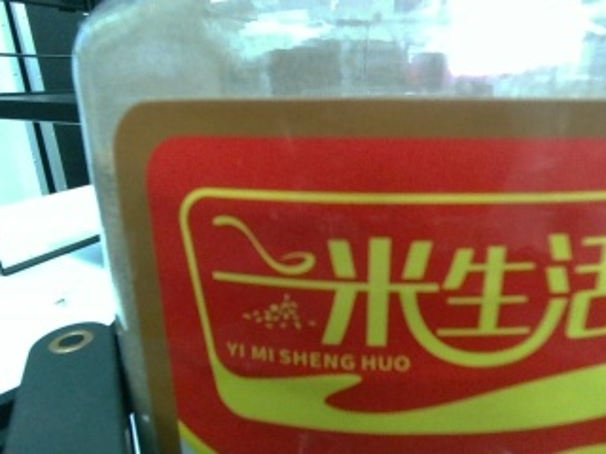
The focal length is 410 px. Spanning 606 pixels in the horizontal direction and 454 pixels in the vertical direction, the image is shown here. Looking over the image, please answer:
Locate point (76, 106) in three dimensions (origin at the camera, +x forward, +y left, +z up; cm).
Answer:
(26.2, 13.8, 7.4)

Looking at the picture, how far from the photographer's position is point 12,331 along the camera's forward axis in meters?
0.29

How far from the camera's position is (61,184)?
1.85 m

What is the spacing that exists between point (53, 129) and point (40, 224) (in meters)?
1.52

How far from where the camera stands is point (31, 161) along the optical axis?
175.4cm

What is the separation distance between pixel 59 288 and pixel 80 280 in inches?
0.63

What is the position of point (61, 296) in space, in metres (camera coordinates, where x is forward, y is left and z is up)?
(0.338, 0.190, -0.055)

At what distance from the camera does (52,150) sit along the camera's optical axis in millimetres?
1792

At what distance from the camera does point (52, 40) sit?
1.68 m

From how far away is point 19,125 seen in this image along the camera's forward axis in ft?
5.58

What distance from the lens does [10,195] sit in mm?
1724

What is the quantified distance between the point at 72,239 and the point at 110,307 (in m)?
0.18

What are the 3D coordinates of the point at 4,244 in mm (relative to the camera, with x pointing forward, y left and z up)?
(447, 308, -19)

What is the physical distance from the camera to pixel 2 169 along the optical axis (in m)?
1.69

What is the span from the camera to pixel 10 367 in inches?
10.10
